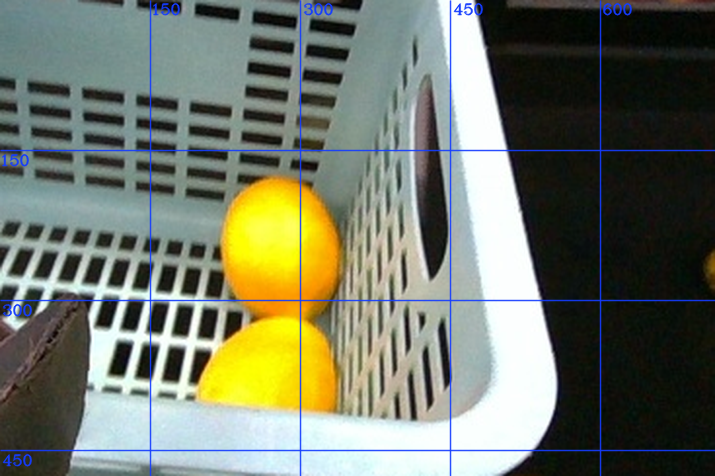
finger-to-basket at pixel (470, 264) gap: 14 centimeters
